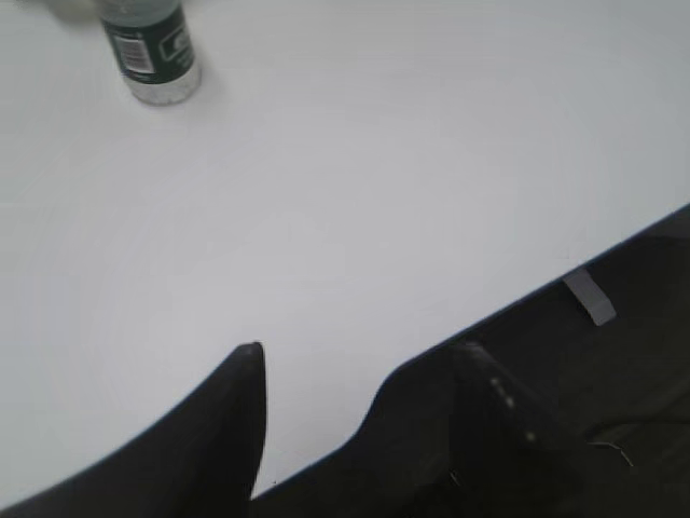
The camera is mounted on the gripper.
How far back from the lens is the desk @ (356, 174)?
Close to 15.7 inches.
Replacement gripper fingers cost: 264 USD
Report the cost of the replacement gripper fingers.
264 USD
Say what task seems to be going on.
No clear task is visible, though the gripper may be about to reach for the bottle on the white surface.
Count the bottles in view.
One bottle
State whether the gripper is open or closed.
The gripper is open, with its two dark fingers apart.
